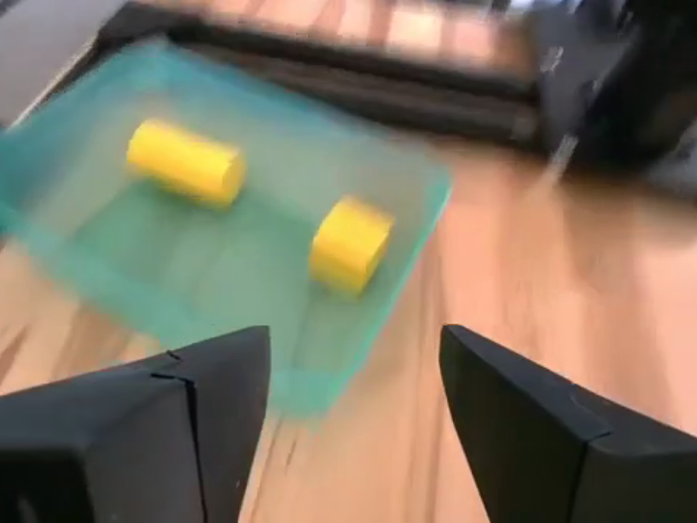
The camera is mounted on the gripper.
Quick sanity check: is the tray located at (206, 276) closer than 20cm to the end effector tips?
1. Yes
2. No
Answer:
1
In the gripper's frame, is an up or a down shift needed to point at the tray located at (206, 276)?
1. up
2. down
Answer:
2
